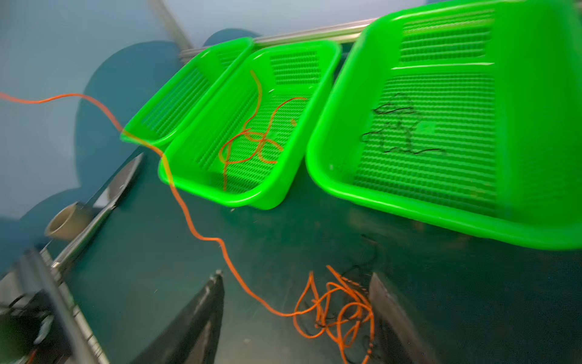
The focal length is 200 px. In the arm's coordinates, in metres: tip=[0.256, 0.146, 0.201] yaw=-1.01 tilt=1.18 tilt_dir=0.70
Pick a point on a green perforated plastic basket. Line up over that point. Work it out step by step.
Green perforated plastic basket: at (447, 138)
Spot straight below the gripper: (345, 327)
Gap right in the picture ≈ 0.194 m
Gap up in the picture ≈ 0.221 m
Picture right, in the arm's axes = (cos(yaw), sin(yaw)) = (cos(-1.01), sin(-1.01)) = (0.532, -0.847)
Picture up, in the arm's axes = (-sin(yaw), cos(yaw)) = (0.847, 0.532)
Move = gap right × picture right + gap up × picture up = 0.194 × (0.532, -0.847) + 0.221 × (0.847, 0.532) = (0.290, -0.047) m
Target = tip + move = (0.256, 0.146) + (0.290, -0.047) = (0.546, 0.099) m
Distance to move = √(0.290² + (-0.047)²) = 0.294 m
Lined up before moving (within 0.02 m)? 0.294 ≥ 0.02, so no
